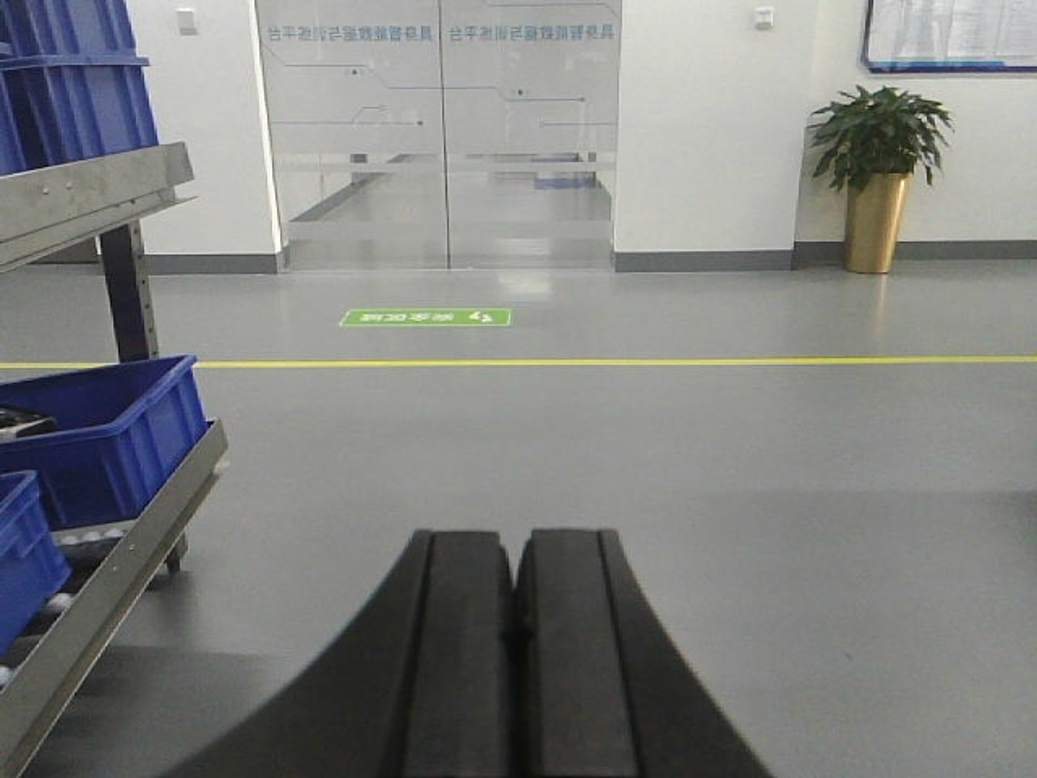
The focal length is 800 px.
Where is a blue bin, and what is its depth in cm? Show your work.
Position in the image: (81, 106)
Opposite edges: (72, 57), (86, 158)
Size in pixels = sqrt((86 - 72)^2 + (158 - 57)^2) = 102 px
Real size: about 13.4 cm
Depth = focal length * real size / size in pixels = 800 * 13.4 / 102 = 105.1 cm
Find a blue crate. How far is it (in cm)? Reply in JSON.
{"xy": [132, 420], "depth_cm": 126.0}
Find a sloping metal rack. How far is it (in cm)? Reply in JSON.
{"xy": [59, 206], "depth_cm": 101.9}
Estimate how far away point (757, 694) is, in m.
1.375
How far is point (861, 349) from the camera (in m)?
3.061
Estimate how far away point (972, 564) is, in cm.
172.8
